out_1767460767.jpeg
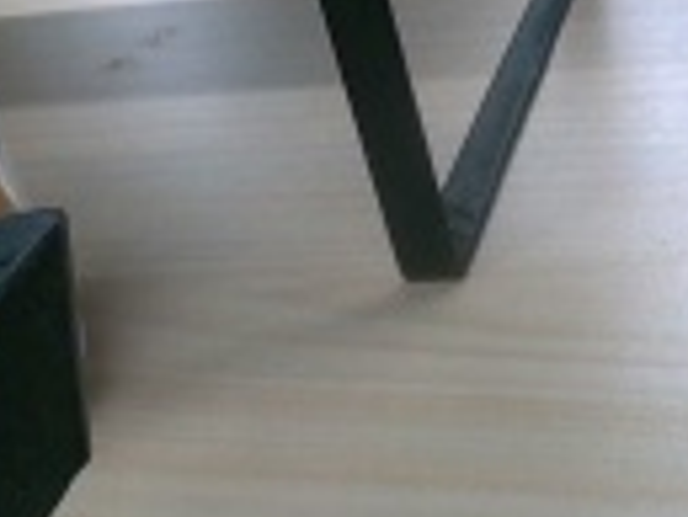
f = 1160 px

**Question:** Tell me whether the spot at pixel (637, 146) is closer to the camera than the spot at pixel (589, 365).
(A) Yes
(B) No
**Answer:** B

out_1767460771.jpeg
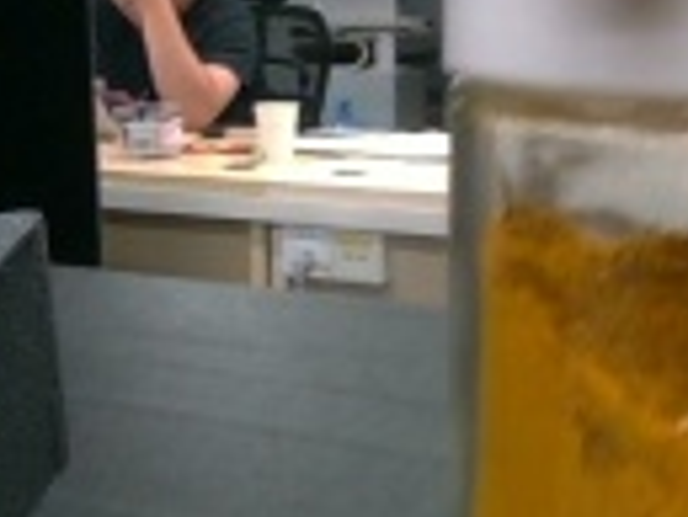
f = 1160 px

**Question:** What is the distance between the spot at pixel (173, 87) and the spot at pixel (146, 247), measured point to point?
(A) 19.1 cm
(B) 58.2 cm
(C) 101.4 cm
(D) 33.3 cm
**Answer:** D

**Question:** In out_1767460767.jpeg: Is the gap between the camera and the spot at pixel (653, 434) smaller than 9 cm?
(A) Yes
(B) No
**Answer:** B

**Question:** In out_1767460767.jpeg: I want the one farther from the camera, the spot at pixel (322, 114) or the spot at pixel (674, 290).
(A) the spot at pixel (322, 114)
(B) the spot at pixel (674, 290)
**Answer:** A

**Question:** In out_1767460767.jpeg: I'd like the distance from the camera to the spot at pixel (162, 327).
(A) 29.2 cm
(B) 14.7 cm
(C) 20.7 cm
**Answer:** A

